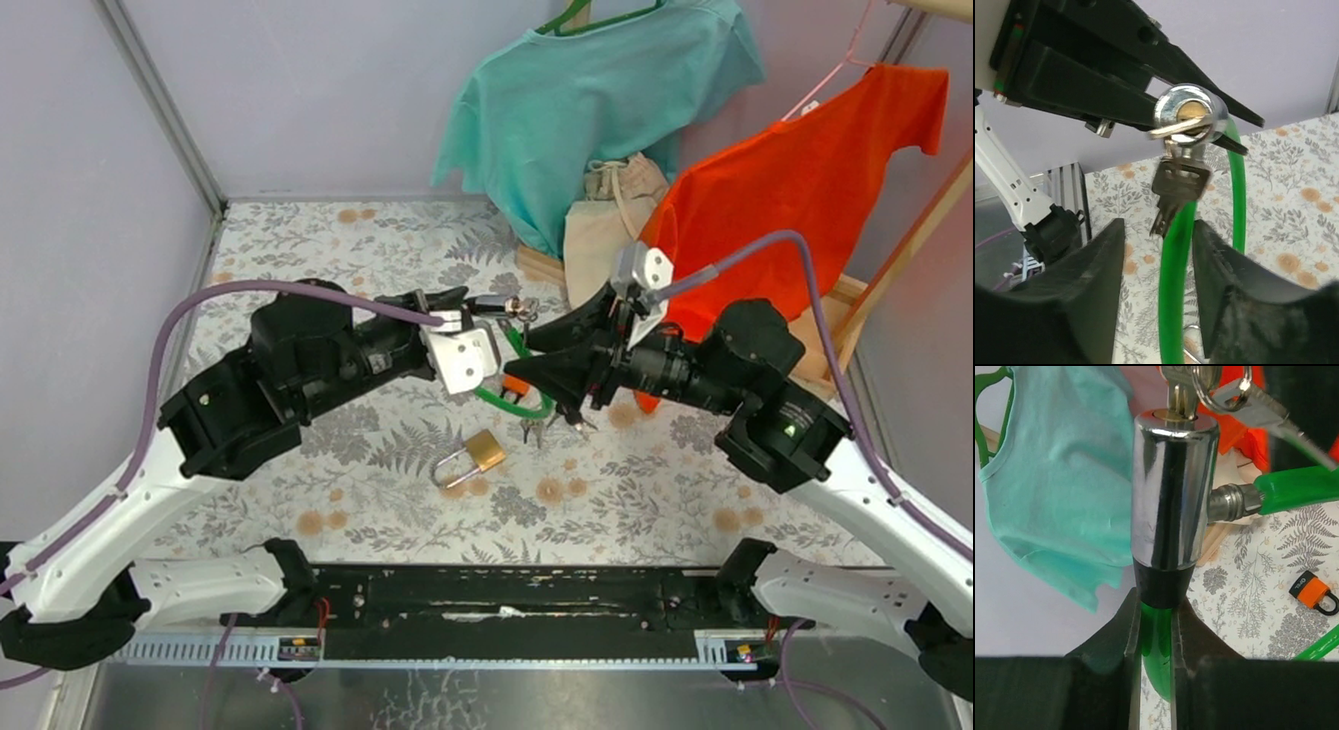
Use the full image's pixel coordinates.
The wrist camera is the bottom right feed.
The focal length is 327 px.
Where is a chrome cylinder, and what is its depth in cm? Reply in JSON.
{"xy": [1173, 496], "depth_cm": 8.0}
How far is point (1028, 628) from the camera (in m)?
0.673
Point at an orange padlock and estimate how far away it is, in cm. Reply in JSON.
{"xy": [1314, 591], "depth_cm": 48.3}
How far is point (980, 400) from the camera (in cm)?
50.3
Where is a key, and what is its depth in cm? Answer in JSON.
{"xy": [1183, 384], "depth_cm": 7.4}
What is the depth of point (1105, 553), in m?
0.550
